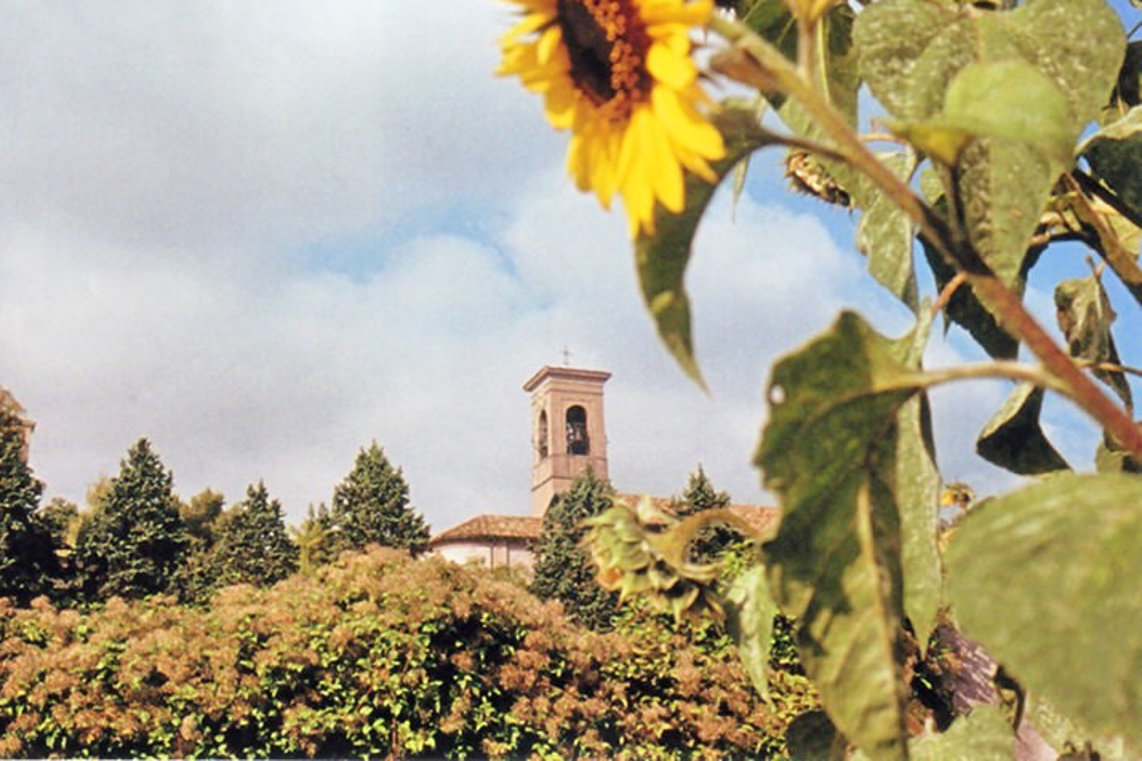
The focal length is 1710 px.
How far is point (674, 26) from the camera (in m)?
0.695
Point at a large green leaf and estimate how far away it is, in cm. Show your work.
Position in the image: (680, 235)
Opposite edges: (658, 331), (731, 107)
Apparent size = √((731 - 658)² + (331 - 107)²) = 236 px
Actual size ≈ 9.9 cm
Distance from the camera = focal length × actual size / apparent size = 1710 × 9.9 / 236 = 71.7 cm
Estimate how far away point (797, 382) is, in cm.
70.8
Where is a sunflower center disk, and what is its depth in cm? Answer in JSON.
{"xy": [603, 42], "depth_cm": 73.5}
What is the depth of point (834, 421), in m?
0.728
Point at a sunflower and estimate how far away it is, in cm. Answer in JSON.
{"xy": [610, 29], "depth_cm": 72.3}
